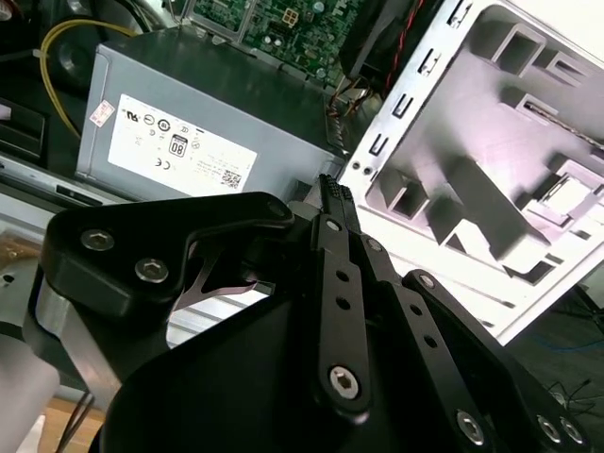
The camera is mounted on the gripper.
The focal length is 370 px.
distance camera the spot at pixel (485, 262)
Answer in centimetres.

Maybe 44.2 centimetres.

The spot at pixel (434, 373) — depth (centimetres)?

The camera is 7.3 centimetres from the spot at pixel (434, 373).

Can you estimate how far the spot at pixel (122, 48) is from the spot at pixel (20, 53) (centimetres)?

The distance is about 17.9 centimetres.

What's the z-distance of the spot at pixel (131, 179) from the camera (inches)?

It's 8.7 inches away.

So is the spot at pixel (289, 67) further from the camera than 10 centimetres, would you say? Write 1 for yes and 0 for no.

1

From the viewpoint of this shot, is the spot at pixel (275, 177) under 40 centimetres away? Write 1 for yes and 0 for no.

1

